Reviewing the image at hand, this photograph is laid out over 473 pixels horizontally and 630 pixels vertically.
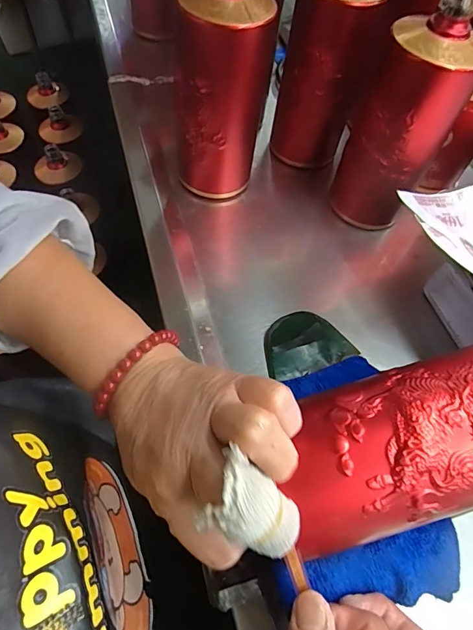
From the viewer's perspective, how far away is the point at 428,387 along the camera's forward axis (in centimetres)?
21.9

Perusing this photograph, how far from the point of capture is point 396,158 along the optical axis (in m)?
0.377

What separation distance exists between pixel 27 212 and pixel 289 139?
13.02 inches

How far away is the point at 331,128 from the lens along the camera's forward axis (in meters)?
0.455

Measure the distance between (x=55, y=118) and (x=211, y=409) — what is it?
0.756 m

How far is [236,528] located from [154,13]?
2.213 ft

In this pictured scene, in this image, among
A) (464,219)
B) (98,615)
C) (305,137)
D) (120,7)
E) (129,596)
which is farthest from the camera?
(120,7)

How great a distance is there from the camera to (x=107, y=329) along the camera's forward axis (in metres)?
0.245

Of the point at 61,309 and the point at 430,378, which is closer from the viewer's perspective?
the point at 430,378

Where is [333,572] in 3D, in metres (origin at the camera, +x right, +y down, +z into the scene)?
(0.055, 0.148, 0.239)

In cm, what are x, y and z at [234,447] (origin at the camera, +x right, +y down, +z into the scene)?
(-0.1, 5.5, 17.0)

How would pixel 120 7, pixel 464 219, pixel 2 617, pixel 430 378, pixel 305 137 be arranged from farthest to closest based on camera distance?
pixel 120 7, pixel 305 137, pixel 464 219, pixel 430 378, pixel 2 617

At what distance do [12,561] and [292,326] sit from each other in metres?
0.265

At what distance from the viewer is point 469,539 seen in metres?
0.308

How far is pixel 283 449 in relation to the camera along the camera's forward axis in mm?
176

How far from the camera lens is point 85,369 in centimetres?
24.3

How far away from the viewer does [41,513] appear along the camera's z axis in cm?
18.5

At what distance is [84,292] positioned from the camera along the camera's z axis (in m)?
0.251

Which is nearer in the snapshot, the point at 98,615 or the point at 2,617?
the point at 2,617

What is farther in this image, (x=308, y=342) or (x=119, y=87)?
(x=119, y=87)

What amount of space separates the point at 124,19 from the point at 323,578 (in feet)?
2.473

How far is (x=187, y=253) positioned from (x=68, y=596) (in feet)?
1.393

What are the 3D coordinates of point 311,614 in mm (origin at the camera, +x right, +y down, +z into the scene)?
(36, 146, 203)
